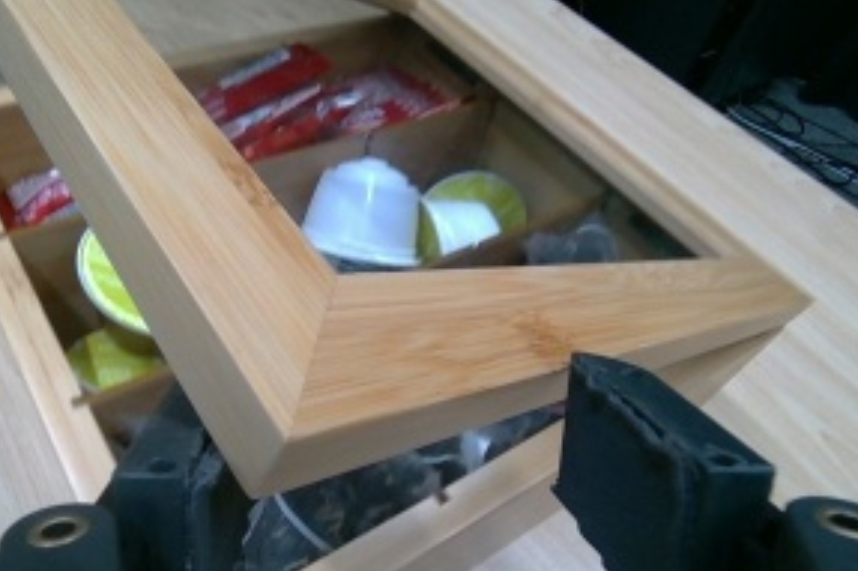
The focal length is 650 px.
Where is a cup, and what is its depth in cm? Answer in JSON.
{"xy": [360, 228], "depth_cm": 23.8}
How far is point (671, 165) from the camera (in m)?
0.410
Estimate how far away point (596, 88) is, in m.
0.455
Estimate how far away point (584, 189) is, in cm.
26.3
